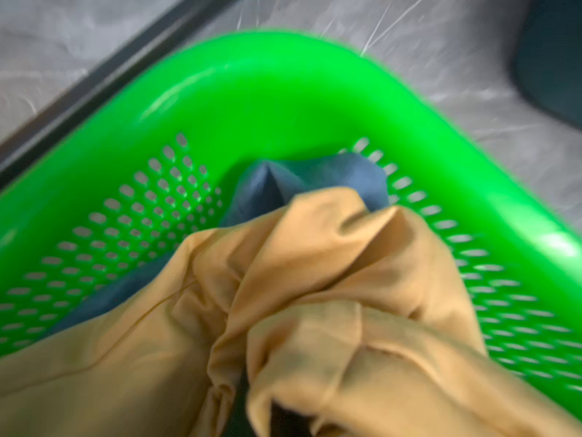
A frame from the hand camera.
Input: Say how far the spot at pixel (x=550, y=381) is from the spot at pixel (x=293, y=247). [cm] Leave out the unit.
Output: 12.9
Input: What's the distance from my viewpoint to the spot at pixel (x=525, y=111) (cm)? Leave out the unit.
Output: 21.5
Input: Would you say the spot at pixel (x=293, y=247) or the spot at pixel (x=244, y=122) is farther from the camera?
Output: spot at pixel (x=244, y=122)
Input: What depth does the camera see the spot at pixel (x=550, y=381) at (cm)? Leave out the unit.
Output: 11.8
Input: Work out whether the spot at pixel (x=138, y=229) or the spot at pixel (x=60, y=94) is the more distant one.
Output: spot at pixel (x=60, y=94)
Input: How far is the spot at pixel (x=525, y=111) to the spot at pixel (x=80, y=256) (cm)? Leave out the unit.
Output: 31.5
